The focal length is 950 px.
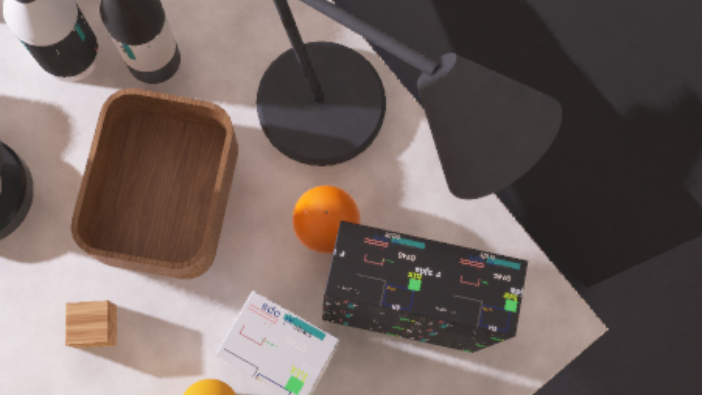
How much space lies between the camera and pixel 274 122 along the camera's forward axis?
3.404 ft

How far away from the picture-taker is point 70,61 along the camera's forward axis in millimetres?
1007

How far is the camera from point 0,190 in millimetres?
991

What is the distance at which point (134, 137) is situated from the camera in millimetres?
1044

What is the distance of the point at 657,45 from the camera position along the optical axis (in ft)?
3.391

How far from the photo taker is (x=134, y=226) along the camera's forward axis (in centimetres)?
102.2
